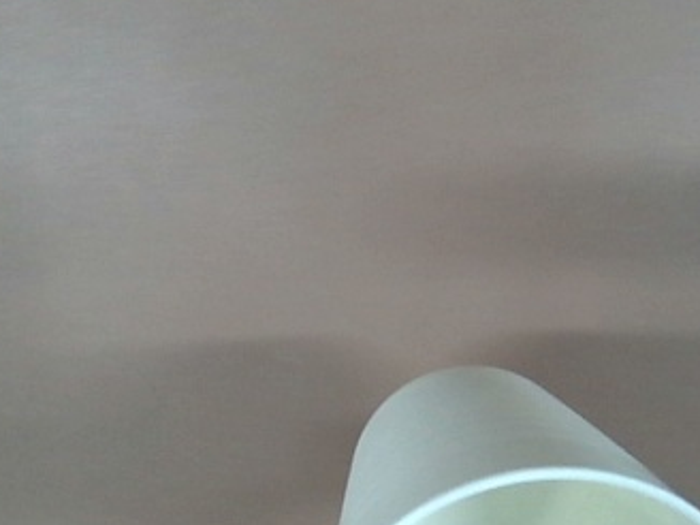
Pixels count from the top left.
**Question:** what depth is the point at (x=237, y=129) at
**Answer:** 266mm

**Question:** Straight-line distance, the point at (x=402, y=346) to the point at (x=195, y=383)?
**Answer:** 70mm

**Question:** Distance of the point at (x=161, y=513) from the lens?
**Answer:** 283mm

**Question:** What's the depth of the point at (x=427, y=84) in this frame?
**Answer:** 262mm

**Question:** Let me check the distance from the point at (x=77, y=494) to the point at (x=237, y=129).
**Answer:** 136mm

